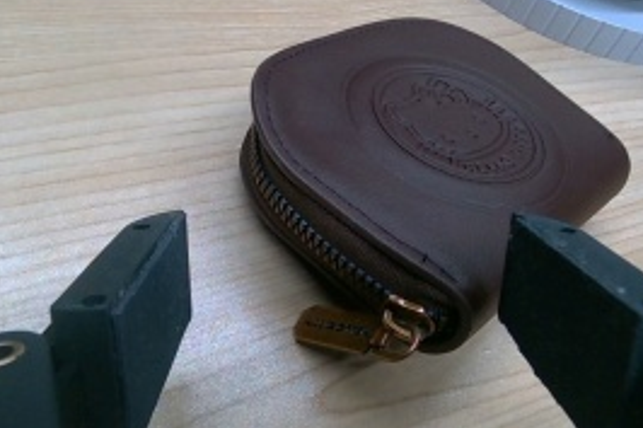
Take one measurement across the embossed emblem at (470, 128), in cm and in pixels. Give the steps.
Physical span ≈ 4.7 cm
Edge pixels: (376, 97), (541, 152)
Span in pixels = sqrt((541 - 376)^2 + (152 - 97)^2) = 174 px
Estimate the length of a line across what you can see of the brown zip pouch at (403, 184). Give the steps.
Physical span ≈ 8.1 cm
Edge pixels: (276, 55), (500, 283)
Span in pixels = sqrt((500 - 276)^2 + (283 - 55)^2) = 320 px
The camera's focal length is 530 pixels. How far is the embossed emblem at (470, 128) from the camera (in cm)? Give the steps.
Distance from the camera = focal length * physical span / span in pixels = 530 * 4.7 / 174 = 14.3 cm
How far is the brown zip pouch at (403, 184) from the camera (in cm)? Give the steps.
Distance from the camera = focal length * physical span / span in pixels = 530 * 8.1 / 320 = 13.4 cm
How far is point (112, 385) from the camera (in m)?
0.067
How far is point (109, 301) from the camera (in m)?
0.067
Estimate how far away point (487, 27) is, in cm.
23.7
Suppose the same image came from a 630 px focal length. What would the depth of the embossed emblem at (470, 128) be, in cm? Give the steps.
Distance from the camera = focal length * physical span / span in pixels = 630 * 4.7 / 174 = 17.0 cm
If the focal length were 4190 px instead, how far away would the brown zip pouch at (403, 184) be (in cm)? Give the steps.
Distance from the camera = focal length * physical span / span in pixels = 4190 * 8.1 / 320 = 106.1 cm
